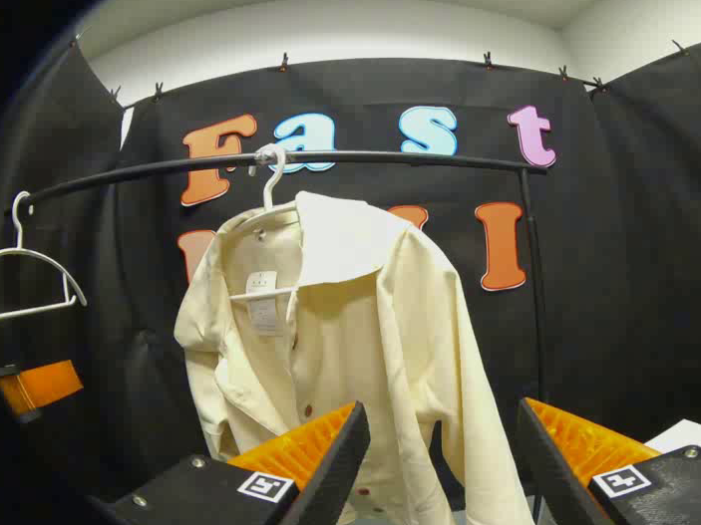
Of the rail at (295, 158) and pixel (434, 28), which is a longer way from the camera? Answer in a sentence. The farther one is pixel (434, 28).
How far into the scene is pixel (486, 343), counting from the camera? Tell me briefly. Maybe 92.5 cm.
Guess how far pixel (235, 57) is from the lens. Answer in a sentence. The depth is 102.2 cm.
